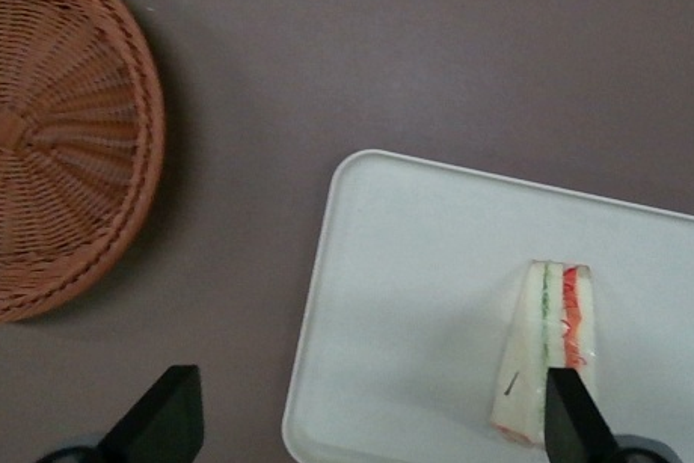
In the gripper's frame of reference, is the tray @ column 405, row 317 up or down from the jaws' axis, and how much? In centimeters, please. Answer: down by 10.6 cm
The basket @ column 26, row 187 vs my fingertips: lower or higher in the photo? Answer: higher
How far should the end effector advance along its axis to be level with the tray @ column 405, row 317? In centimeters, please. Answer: around 30.2 cm
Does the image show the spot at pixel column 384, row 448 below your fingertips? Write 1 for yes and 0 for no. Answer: 1
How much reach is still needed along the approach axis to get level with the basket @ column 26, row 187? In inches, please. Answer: around 12.6 in
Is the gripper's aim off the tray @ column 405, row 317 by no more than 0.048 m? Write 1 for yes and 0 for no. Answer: 0
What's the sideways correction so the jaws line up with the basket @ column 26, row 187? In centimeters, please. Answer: left by 31.1 cm
